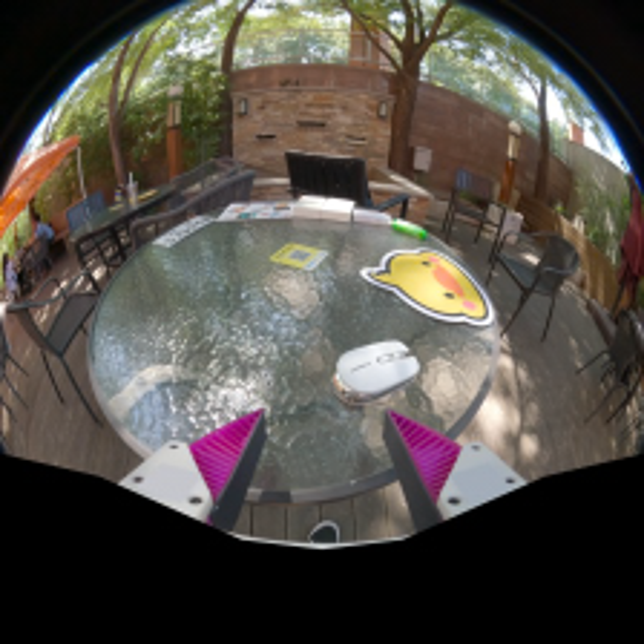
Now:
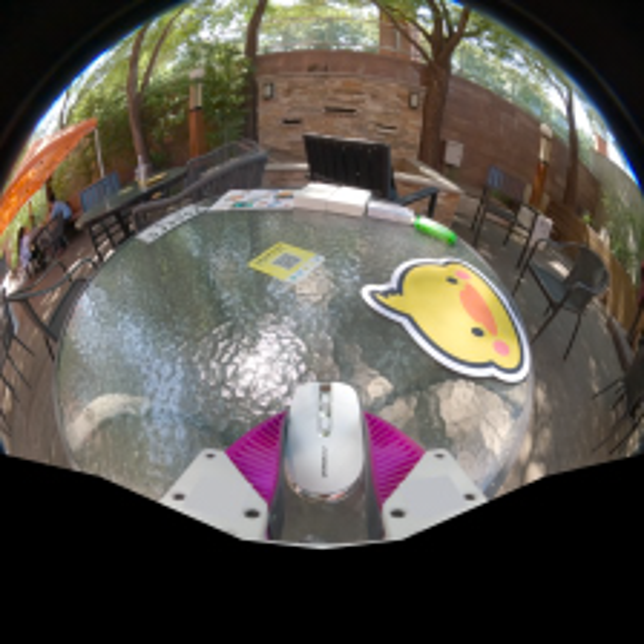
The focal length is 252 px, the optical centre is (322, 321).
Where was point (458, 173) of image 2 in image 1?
[427, 179]
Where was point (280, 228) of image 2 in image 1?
[283, 233]
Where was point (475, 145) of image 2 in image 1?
[443, 149]
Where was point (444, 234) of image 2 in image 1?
[417, 231]
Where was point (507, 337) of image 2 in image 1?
[473, 298]
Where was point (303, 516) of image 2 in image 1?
[353, 413]
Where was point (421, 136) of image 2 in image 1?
[390, 145]
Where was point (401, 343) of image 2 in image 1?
[394, 303]
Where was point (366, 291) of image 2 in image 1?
[364, 272]
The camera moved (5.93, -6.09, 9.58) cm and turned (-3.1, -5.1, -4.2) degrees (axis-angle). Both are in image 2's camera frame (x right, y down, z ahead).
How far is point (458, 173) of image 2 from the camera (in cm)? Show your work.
Match in image 1: (427, 179)
Lens distortion: too large to triangulate
Depth by eye ≈ 342.5 cm
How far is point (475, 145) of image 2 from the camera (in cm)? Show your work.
Match in image 1: (443, 149)
Lens distortion: too large to triangulate
Depth by eye ≈ 291.7 cm
